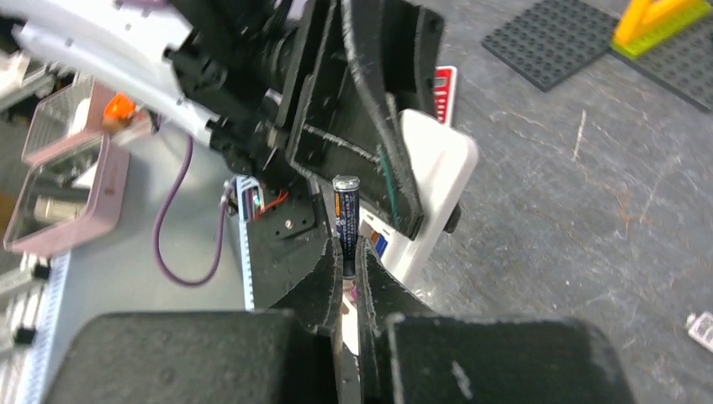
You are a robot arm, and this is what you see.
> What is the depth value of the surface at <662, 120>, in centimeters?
38.5 cm
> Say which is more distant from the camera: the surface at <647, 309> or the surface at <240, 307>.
the surface at <240, 307>
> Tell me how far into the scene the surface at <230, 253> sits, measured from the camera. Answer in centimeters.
50.7 cm
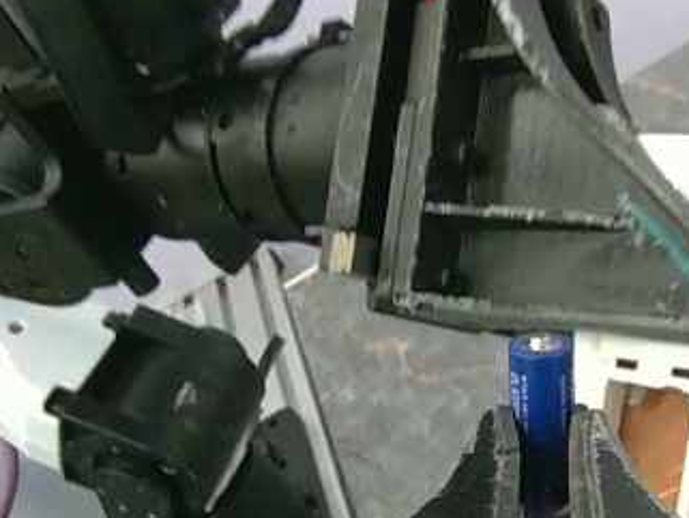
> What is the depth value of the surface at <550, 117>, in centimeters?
21.6 cm
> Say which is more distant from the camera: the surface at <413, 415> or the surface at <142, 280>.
the surface at <413, 415>
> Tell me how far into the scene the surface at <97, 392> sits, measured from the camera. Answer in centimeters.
43.0 cm
